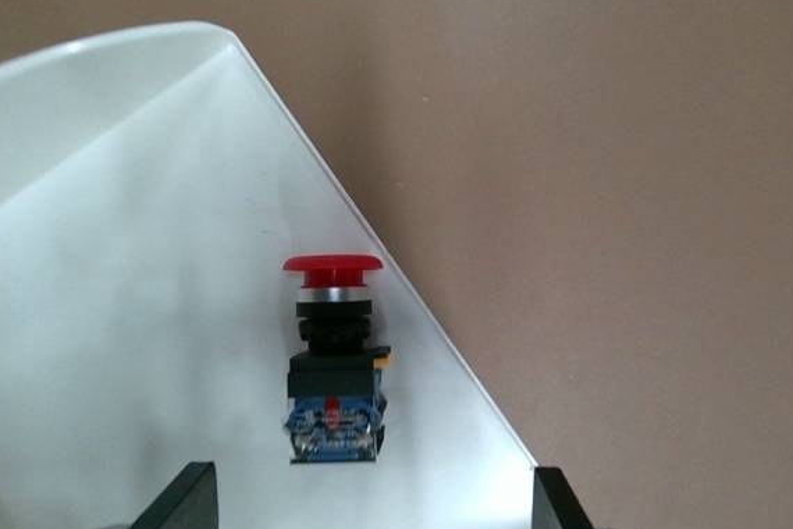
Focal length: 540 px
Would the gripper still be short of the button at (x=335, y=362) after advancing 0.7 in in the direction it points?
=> yes
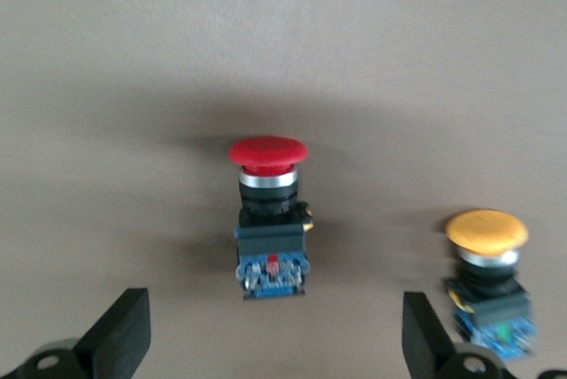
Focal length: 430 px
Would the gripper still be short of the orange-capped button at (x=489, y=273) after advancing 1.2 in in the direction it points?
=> yes
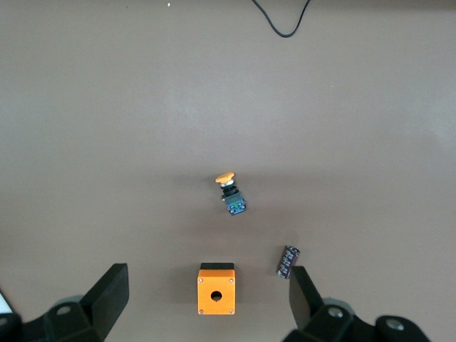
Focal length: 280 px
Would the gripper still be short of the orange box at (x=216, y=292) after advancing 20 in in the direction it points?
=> no
